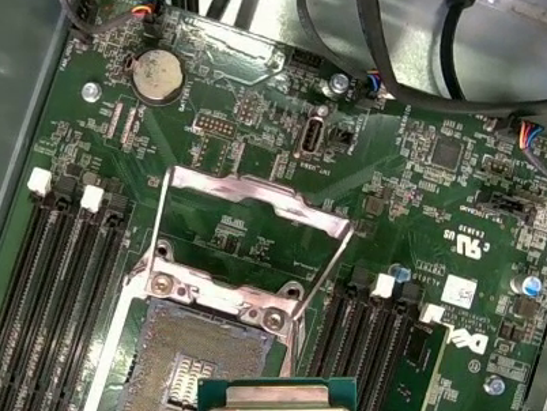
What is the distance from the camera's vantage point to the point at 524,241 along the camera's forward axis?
23.2 cm

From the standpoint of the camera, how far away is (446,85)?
236 mm

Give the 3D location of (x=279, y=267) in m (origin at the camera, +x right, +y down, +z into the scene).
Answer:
(0.002, 0.025, 0.220)

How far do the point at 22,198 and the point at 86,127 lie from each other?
3.8 centimetres

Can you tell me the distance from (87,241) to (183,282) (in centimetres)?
4.1

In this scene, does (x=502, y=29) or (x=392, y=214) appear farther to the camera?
(x=502, y=29)

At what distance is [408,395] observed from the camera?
0.202 meters

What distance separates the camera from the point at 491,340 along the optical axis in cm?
22.9

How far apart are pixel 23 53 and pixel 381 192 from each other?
0.147m

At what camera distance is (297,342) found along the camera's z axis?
21.3 cm

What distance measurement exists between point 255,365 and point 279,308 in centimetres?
2.6

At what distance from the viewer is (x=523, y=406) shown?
0.229m

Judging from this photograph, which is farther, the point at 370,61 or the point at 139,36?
the point at 370,61

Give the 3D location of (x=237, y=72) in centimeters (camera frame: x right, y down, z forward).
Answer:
(-1.5, -5.4, 22.0)

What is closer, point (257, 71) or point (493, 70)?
point (257, 71)

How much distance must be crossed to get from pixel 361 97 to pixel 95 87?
108 mm

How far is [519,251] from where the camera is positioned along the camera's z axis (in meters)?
0.232

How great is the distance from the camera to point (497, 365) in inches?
9.01

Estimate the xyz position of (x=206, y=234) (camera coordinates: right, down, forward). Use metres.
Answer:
(-0.027, 0.012, 0.217)

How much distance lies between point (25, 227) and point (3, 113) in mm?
49

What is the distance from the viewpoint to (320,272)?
0.204 m
